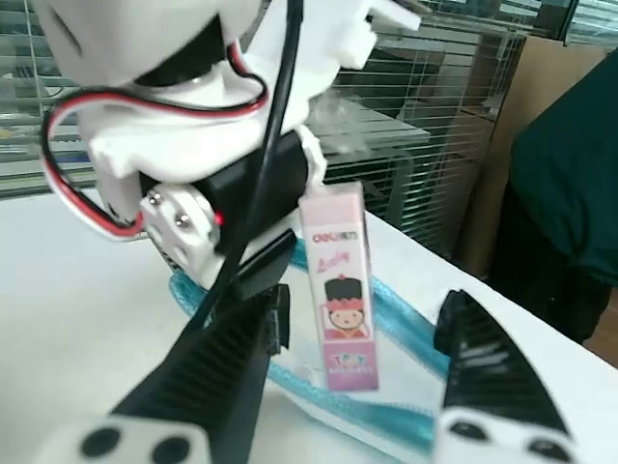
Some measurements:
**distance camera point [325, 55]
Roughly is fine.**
about 13 cm

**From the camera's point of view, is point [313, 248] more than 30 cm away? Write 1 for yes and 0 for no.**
0

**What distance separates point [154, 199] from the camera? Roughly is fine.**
about 11 cm

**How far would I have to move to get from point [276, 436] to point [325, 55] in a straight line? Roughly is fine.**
about 26 cm

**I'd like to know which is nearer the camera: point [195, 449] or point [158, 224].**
point [195, 449]

